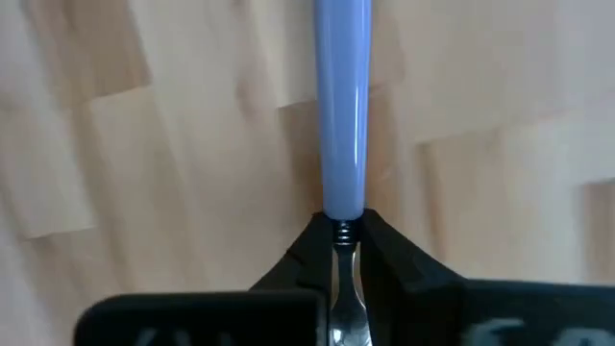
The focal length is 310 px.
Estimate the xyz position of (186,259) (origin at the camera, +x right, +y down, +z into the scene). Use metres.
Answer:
(-0.048, 0.033, 0.119)

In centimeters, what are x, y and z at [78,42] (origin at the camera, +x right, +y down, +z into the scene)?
(-8.0, -4.4, 10.4)

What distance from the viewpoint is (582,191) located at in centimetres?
9.0

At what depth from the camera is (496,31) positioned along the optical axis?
0.084m

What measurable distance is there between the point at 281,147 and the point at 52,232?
10.5 centimetres

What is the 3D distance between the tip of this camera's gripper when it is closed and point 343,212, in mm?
17

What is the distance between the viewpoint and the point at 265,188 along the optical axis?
0.107 m

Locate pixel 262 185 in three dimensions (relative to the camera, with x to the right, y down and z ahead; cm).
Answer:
(-1.7, 0.4, 10.7)

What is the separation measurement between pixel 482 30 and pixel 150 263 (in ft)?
0.455

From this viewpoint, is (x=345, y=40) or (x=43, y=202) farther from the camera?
(x=43, y=202)

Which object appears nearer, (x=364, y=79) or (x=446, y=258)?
(x=364, y=79)

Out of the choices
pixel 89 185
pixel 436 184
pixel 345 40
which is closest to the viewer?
pixel 345 40

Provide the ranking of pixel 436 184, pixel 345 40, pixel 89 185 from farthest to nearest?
pixel 89 185 > pixel 436 184 > pixel 345 40

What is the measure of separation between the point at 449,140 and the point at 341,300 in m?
0.056

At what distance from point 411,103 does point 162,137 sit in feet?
0.273

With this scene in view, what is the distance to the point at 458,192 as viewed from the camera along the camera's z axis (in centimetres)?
9.6

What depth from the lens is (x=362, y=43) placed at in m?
0.077

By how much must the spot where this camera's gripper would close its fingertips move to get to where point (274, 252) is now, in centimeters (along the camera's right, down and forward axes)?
(-2.5, 1.0, 0.3)

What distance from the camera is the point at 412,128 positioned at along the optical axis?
0.094 m

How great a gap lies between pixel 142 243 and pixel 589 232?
5.99 inches

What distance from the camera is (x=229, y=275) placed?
0.386 feet

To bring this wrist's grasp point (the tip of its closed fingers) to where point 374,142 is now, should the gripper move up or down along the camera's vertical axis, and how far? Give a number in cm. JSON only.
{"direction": "up", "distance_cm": 2.8}

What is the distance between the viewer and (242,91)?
0.100m

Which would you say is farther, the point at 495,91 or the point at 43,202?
the point at 43,202

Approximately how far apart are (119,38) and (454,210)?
122 millimetres

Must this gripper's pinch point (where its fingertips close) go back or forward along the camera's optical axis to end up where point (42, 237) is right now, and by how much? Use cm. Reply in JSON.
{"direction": "forward", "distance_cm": 1.9}

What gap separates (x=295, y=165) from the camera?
0.337 feet
